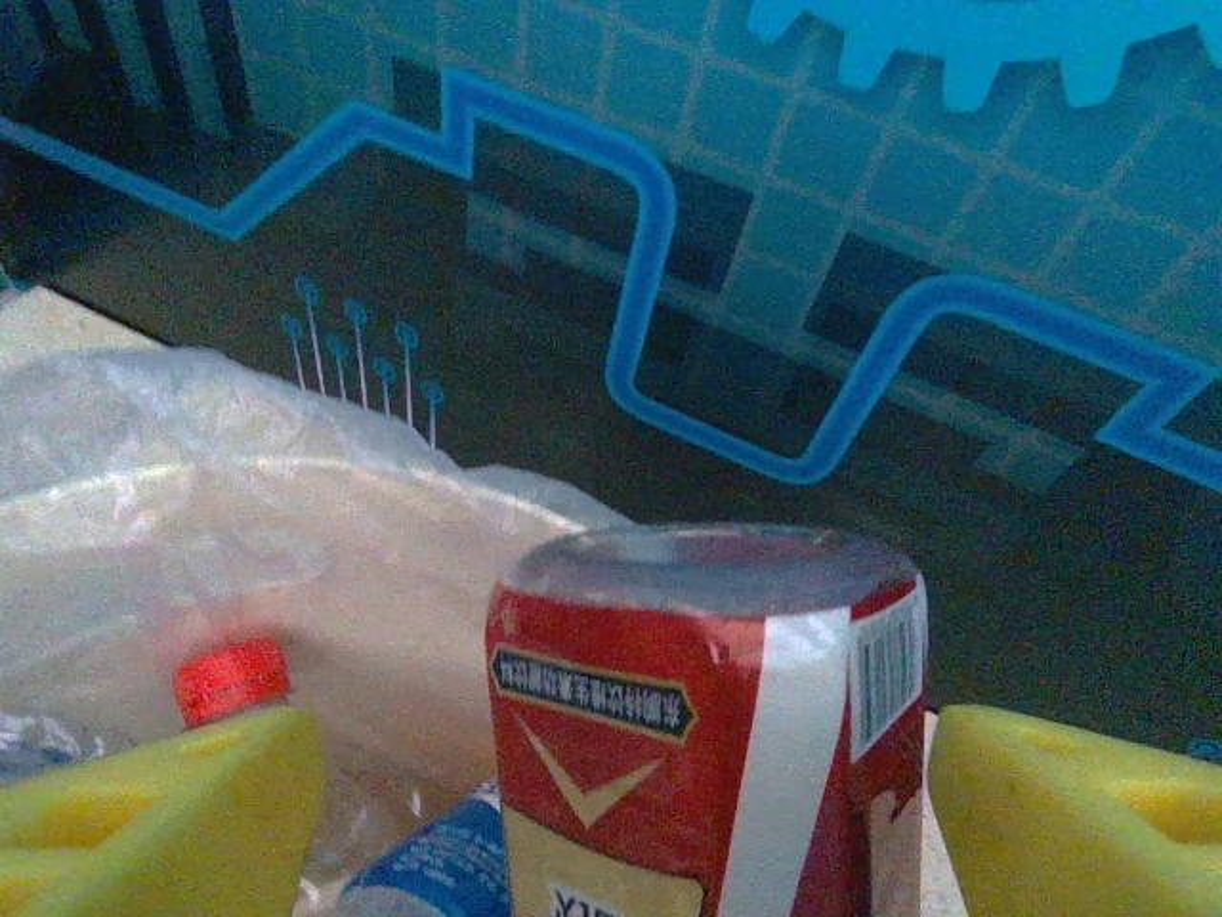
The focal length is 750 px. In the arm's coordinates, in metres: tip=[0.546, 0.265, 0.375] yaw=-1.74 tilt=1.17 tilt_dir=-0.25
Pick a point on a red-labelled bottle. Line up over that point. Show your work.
Red-labelled bottle: pixel (703, 736)
Spot straight below the gripper: (624, 743)
Offset right in the picture ≈ 0.004 m
Offset up in the picture ≈ -0.006 m
Picture right, in the arm's axes = (cos(yaw), sin(yaw)) = (cos(-1.74), sin(-1.74)) = (-0.168, -0.986)
Picture up, in the arm's axes = (-sin(yaw), cos(yaw)) = (0.986, -0.168)
Move = offset right × picture right + offset up × picture up = 0.004 × (-0.168, -0.986) + (-0.006) × (0.986, -0.168) = (-0.007, -0.003) m
Goal = tip + move = (0.546, 0.265) + (-0.007, -0.003) = (0.539, 0.262) m
Distance to move = √((-0.007)² + (-0.003)²) = 0.008 m
Lined up to begin with (within 0.02 m)? 0.008 < 0.02, so yes
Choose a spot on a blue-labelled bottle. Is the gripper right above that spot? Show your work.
Blue-labelled bottle: pixel (430, 870)
Spot straight below the gripper: (624, 743)
Offset right in the picture ≈ -0.026 m
Offset up in the picture ≈ 0.004 m
Picture right, in the arm's axes = (cos(yaw), sin(yaw)) = (cos(-1.74), sin(-1.74)) = (-0.168, -0.986)
Picture up, in the arm's axes = (-sin(yaw), cos(yaw)) = (0.986, -0.168)
Move = offset right × picture right + offset up × picture up = -0.026 × (-0.168, -0.986) + 0.004 × (0.986, -0.168) = (0.008, 0.025) m
Goal = tip + move = (0.546, 0.265) + (0.008, 0.025) = (0.554, 0.290) m
Distance to move = √(0.008² + 0.025²) = 0.026 m
Lined up (within 0.02 m)? 0.026 ≥ 0.02, so no
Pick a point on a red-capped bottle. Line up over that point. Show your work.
Red-capped bottle: pixel (233, 681)
Spot straight below the gripper: (624, 743)
Offset right in the picture ≈ -0.091 m
Offset up in the picture ≈ 0.057 m
Picture right, in the arm's axes = (cos(yaw), sin(yaw)) = (cos(-1.74), sin(-1.74)) = (-0.168, -0.986)
Picture up, in the arm's axes = (-sin(yaw), cos(yaw)) = (0.986, -0.168)
Move = offset right × picture right + offset up × picture up = -0.091 × (-0.168, -0.986) + 0.057 × (0.986, -0.168) = (0.071, 0.080) m
Goal = tip + move = (0.546, 0.265) + (0.071, 0.080) = (0.617, 0.345) m
Distance to move = √(0.071² + 0.080²) = 0.107 m
Lined up to begin with (within 0.02 m)? 0.107 ≥ 0.02, so no
